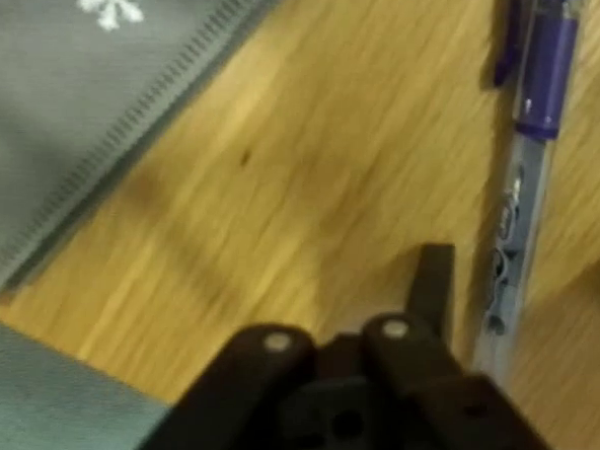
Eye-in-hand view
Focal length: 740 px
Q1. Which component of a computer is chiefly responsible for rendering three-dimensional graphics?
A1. The graphics processing unit (GPU)

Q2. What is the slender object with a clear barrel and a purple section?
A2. It is a pen.

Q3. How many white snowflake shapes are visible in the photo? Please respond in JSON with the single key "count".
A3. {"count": 1}

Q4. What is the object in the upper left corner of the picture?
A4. It is a piece of grey fabric with a stitched edge.

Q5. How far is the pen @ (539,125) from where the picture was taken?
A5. The pen @ (539,125) sits about 0.143 meters away.

